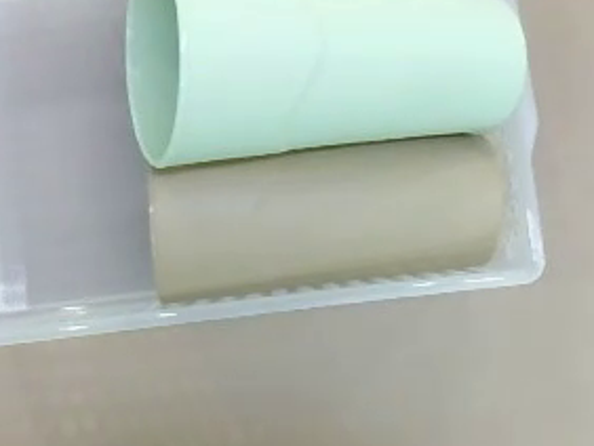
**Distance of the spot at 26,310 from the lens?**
approximately 395 mm

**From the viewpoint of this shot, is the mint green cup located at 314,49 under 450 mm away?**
yes

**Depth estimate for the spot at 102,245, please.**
approximately 401 mm

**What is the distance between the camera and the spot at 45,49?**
approximately 410 mm

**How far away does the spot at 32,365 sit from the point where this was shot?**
approximately 393 mm

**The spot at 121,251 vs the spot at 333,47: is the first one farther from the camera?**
yes

